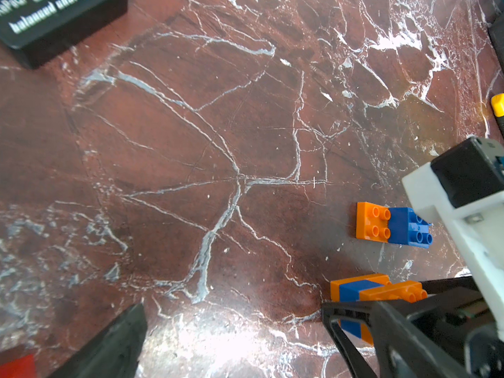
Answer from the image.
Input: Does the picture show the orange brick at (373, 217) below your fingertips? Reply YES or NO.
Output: NO
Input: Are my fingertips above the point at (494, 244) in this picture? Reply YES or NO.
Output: NO
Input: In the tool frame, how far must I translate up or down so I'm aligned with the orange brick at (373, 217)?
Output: down by 3.4 cm
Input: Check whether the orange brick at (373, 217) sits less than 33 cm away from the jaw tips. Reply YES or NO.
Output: YES
